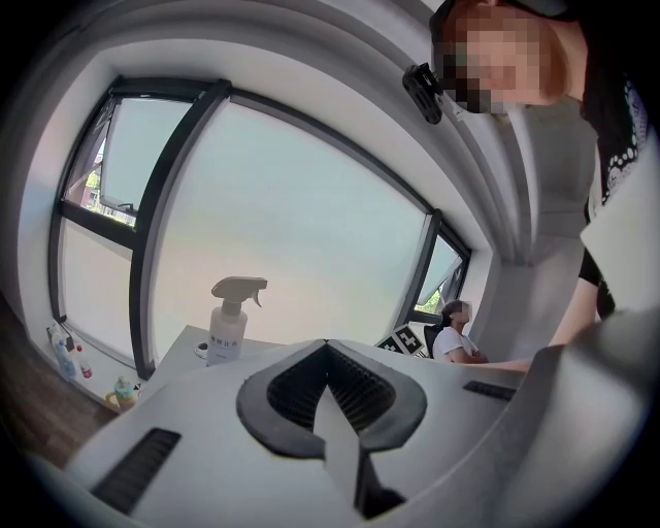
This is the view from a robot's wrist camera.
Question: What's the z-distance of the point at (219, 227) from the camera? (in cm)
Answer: 64.4 cm.

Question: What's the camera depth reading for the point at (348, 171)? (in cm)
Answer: 84.6 cm.

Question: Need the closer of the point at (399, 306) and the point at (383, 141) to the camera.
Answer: The point at (383, 141).

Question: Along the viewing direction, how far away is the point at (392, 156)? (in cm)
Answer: 74.4 cm.

